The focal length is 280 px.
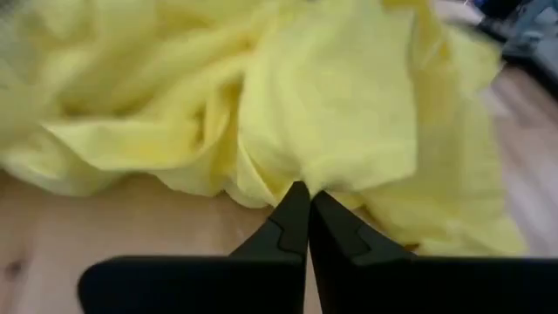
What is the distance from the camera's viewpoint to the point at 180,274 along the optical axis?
34mm

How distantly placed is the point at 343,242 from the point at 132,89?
0.525 ft

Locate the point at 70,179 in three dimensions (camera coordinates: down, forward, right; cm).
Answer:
(1.1, 14.5, -10.8)

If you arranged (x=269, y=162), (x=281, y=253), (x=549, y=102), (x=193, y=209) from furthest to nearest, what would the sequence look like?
1. (x=549, y=102)
2. (x=193, y=209)
3. (x=269, y=162)
4. (x=281, y=253)

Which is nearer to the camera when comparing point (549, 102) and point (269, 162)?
point (269, 162)

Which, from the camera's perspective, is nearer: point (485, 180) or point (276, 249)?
point (276, 249)

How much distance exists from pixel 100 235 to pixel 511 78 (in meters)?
0.486

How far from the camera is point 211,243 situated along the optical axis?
0.164 meters

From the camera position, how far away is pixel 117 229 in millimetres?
156

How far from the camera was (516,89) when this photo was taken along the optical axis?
0.359 meters

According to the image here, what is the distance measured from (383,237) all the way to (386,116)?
3.32 inches

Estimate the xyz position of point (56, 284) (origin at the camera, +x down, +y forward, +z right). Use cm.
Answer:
(6.1, 13.5, -10.8)

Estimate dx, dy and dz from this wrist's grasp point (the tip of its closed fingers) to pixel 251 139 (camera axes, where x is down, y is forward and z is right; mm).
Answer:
(-27, 19, -23)

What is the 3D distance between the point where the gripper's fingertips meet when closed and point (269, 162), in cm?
2.9

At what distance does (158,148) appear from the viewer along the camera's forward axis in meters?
0.153

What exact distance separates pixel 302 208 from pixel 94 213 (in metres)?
0.135

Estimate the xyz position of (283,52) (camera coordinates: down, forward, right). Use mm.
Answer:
(-51, 138, 3)

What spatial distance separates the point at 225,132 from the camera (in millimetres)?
157

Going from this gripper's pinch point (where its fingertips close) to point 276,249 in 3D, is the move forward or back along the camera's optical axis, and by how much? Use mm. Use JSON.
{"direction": "back", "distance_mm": 49}

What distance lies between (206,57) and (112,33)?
0.050 m

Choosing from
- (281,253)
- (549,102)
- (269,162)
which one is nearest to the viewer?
(281,253)

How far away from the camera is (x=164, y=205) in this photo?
0.170m

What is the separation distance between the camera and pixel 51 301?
13.1 cm

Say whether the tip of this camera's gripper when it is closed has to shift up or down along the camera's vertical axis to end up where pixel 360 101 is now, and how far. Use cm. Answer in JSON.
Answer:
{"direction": "up", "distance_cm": 4.6}

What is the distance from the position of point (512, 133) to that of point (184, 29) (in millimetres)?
338

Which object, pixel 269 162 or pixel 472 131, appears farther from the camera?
pixel 472 131

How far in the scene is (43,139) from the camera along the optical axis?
0.472ft
